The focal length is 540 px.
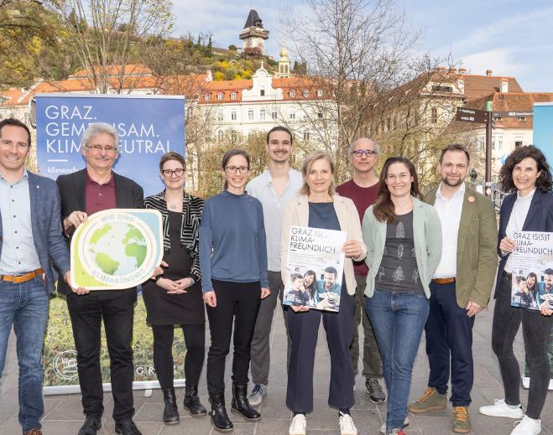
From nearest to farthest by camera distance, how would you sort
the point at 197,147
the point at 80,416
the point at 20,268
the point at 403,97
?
1. the point at 20,268
2. the point at 80,416
3. the point at 403,97
4. the point at 197,147

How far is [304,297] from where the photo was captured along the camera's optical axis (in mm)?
3785

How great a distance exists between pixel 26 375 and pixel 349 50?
1223 cm

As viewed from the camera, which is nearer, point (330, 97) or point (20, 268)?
point (20, 268)

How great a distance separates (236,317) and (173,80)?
23.0m

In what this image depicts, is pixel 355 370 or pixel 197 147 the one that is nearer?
pixel 355 370

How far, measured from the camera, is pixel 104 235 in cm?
383

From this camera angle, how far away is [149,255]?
12.9 ft

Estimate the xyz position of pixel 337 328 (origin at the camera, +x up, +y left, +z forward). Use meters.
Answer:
(-0.81, -0.45, 3.91)

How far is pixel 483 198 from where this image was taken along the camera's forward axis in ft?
13.6

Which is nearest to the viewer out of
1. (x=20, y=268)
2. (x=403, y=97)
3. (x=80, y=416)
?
(x=20, y=268)

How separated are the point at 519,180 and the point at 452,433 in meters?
1.97

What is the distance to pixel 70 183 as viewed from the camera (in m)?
3.92

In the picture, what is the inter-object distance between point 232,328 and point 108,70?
1809 cm

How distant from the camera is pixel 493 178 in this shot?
161ft

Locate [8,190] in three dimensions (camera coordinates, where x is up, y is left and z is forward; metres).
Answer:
(0.17, 1.75, 3.59)

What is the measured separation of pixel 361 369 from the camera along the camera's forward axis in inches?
223

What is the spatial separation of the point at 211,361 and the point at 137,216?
4.15ft

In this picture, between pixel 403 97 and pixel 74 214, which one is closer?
pixel 74 214

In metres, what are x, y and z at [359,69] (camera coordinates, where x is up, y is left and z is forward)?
(3.87, -2.17, 14.30)

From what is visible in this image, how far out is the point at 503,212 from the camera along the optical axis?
166 inches

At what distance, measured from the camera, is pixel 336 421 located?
4.28 m

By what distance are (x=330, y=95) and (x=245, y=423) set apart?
1168cm
